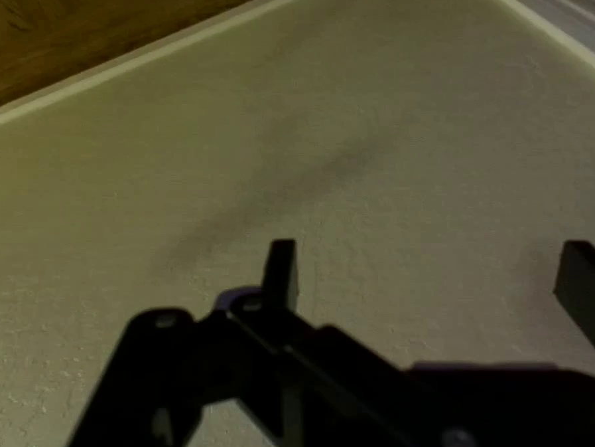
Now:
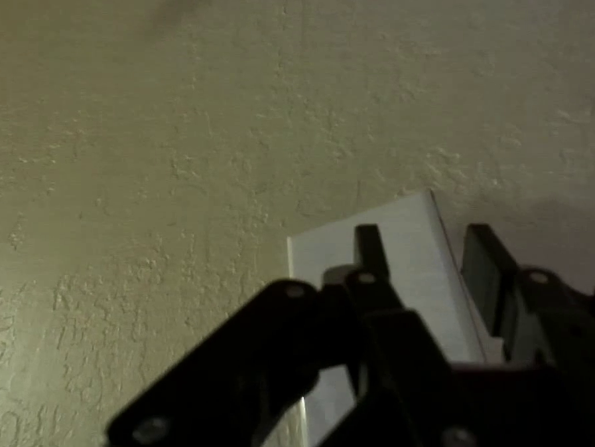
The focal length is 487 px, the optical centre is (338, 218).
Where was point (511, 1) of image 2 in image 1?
[516, 322]
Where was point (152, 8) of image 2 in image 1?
[171, 242]
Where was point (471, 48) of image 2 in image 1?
hidden
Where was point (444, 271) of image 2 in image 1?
out of view
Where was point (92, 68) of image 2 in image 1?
[103, 298]
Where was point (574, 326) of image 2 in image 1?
on the gripper
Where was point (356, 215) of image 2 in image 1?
out of view
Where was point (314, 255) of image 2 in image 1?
out of view
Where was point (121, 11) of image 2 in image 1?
[141, 238]
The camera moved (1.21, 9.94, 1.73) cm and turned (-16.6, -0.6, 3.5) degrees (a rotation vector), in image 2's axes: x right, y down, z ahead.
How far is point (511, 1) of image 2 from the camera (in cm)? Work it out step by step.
Same point in image 1: (516, 322)
Lens distortion: small
Corrected for the turn = (516, 322) rotated by (16.6, 0.6, -3.5) degrees = (521, 168)
Shift in y = 168 − 1 = 167 px
Pixels from centre = 168 − 218 = -50 px
Depth = (focal length × move down − pixels from centre × move ahead) ÷ shift = (487 × 9.94 − (-50) × 1.73) ÷ 167 = (4840.78 − (-86.5)) ÷ 167 = 4927.28 ÷ 167 = 29.5 cm
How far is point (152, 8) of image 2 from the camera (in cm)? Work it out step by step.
Same point in image 1: (171, 242)
Lens distortion: small
Corrected for the turn = (171, 242) rotated by (16.6, 0.6, -3.5) degrees = (170, 109)
Shift in y = 109 − 8 = 101 px
Pixels from centre = 109 − 218 = -109 px
Depth = (focal length × move down − pixels from centre × move ahead) ÷ shift = (487 × 9.94 − (-109) × 1.73) ÷ 101 = (4840.78 − (-188.57)) ÷ 101 = 5029.35 ÷ 101 = 49.8 cm
